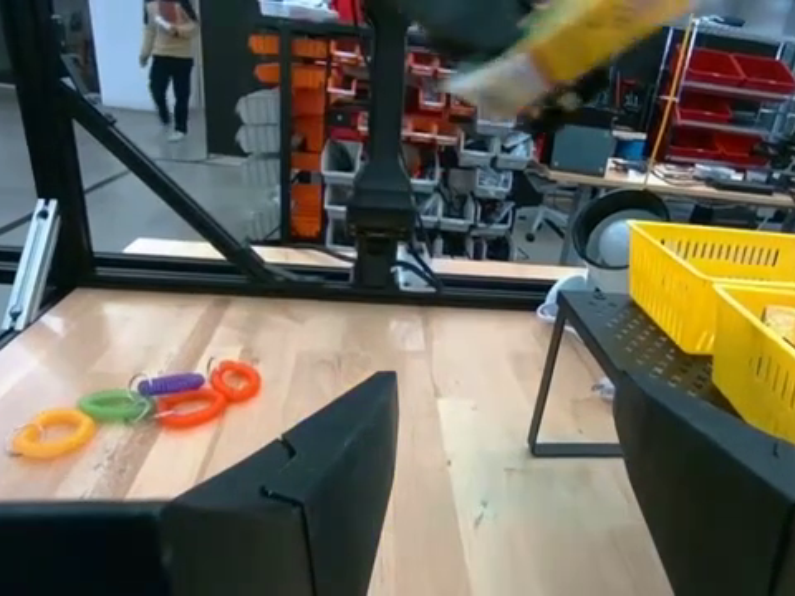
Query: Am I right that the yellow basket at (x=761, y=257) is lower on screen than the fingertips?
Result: no
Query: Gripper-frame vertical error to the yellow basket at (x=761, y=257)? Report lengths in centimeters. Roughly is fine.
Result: down 6 cm
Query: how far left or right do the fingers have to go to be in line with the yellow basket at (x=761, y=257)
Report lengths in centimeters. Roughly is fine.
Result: right 23 cm
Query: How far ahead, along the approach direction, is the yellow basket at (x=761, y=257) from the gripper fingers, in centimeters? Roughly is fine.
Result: approx. 30 cm
